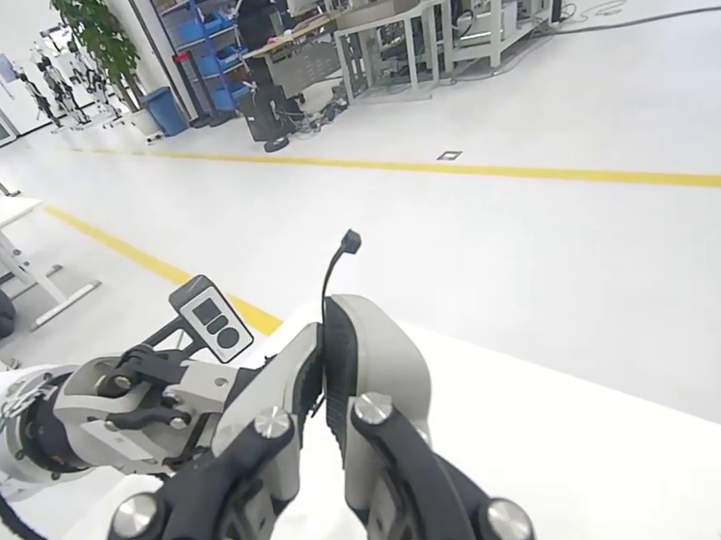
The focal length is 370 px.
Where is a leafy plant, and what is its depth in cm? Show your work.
Pixel: (77, 1)
Opposite edges: (85, 48), (119, 22)
Size in pixels = √((119 - 85)² + (48 - 22)²) = 43 px
Physical size ≈ 50.4 cm
Depth = focal length × physical size / size in pixels = 370 × 50.4 / 43 = 433.7 cm
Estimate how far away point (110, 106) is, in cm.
539.5
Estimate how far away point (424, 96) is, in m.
3.250
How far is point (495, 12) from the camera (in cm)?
293.3
